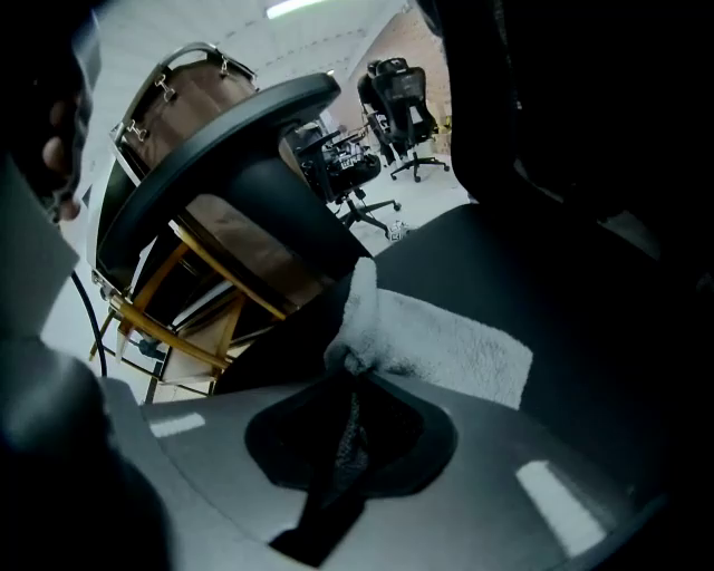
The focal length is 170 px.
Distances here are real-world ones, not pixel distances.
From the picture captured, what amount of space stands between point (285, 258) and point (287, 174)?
16.37 inches

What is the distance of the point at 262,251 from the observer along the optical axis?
461 mm

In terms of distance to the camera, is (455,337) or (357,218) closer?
(455,337)

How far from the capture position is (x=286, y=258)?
50.6cm

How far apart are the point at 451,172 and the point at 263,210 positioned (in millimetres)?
2287

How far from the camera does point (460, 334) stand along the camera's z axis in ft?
0.387

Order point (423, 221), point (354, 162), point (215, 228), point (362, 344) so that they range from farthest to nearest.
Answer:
point (423, 221) > point (354, 162) > point (215, 228) > point (362, 344)

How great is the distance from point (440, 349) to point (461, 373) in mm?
26

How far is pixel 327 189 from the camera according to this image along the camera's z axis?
34.42 inches

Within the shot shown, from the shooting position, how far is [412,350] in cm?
11.7

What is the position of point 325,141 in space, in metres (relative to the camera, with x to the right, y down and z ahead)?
(-0.157, -0.670, 0.640)

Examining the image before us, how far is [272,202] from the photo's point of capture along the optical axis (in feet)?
0.422

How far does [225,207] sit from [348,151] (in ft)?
2.448

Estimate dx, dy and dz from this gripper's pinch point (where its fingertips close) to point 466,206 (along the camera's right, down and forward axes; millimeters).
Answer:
(153, -158, 87)

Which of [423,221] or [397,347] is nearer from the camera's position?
[397,347]

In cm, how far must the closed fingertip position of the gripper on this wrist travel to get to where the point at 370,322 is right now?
3.2

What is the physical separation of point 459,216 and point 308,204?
176mm

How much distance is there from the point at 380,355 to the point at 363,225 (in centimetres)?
138.0

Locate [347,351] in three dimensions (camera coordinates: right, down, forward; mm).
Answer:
(-7, 45, 108)

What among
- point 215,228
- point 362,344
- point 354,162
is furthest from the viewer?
point 354,162

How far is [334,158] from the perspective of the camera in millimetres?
806

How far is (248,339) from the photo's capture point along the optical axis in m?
0.710

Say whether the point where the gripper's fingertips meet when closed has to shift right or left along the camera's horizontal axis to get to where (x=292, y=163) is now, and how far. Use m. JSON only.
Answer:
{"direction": "left", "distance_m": 0.223}

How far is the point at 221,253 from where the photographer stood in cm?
40.1

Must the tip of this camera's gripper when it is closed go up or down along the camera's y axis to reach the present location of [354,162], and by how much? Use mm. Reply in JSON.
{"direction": "up", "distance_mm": 740}

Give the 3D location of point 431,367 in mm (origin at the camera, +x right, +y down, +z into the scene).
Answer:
(54, 62, 112)

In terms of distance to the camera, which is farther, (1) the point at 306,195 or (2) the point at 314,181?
(2) the point at 314,181
